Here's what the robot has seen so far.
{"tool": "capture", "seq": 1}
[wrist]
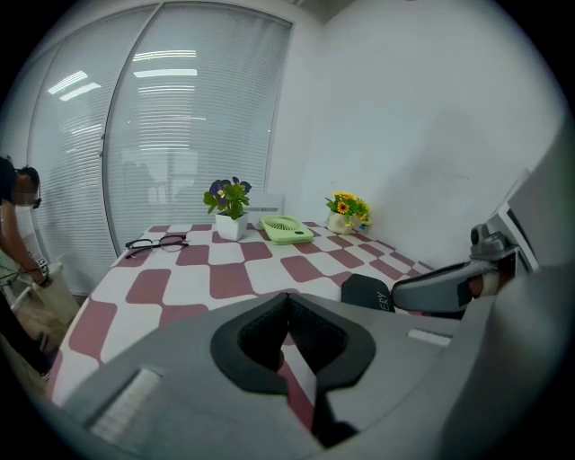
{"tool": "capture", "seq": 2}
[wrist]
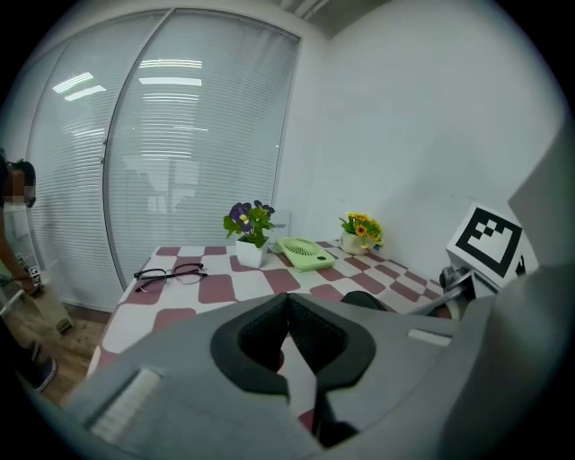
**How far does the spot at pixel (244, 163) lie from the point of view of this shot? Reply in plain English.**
About 721 mm.

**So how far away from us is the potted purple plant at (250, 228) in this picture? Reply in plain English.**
270 mm or so.

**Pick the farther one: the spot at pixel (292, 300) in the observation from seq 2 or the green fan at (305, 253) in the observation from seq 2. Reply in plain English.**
The green fan at (305, 253) in the observation from seq 2 is the more distant one.

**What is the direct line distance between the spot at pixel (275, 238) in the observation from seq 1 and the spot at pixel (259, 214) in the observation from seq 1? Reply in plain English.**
Roughly 592 mm in a straight line.

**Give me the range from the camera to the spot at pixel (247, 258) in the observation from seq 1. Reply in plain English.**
The spot at pixel (247, 258) in the observation from seq 1 sits about 269 mm away.

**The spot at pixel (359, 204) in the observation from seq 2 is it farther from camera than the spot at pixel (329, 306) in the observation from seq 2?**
Yes.

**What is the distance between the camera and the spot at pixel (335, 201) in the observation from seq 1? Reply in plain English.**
Looks like 488 mm.

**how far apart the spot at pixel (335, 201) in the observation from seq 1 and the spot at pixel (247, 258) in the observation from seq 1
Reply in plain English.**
It's about 378 mm.

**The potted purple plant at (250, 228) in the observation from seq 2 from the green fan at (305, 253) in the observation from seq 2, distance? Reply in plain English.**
Best guess: 172 mm.

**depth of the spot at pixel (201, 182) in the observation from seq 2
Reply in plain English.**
I'd say 645 mm.

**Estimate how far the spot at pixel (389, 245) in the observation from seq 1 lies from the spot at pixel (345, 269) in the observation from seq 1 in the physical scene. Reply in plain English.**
Estimated: 320 mm.

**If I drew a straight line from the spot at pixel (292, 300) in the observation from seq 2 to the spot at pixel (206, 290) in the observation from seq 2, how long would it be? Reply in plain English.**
199 mm or so.

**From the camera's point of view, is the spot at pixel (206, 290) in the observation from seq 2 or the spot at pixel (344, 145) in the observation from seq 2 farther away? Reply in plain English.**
My answer is the spot at pixel (344, 145) in the observation from seq 2.

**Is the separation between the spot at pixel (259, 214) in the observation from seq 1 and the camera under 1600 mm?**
Yes.

